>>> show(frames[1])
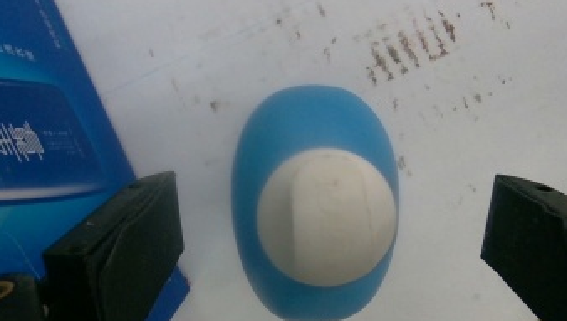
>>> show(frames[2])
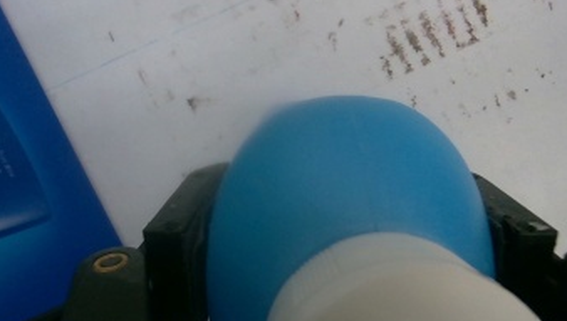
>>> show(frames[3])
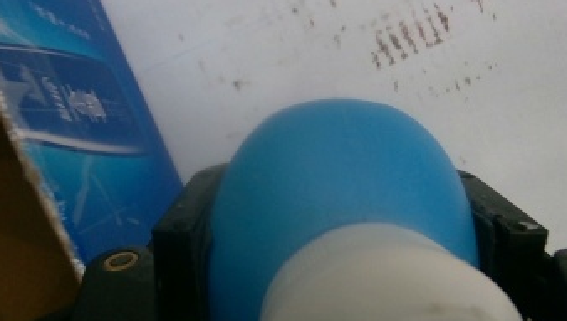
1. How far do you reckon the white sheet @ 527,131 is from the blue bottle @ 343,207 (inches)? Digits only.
12.4
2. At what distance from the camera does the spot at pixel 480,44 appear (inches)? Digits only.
12.0
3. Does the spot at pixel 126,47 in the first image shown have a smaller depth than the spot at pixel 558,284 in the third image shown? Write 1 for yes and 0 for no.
0
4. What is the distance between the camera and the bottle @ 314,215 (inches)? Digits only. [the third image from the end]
3.0
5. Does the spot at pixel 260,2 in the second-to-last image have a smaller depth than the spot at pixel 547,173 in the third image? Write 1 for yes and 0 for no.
1
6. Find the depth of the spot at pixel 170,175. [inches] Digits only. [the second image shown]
8.6
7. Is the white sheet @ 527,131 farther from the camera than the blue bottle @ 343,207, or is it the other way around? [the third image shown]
white sheet
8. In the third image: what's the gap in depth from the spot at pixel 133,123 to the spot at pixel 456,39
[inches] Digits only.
2.0
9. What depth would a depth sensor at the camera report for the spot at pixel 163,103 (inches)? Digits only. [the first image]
10.5
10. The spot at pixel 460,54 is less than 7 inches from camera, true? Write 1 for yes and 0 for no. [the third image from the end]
0
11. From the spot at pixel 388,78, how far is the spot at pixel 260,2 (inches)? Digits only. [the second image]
3.4
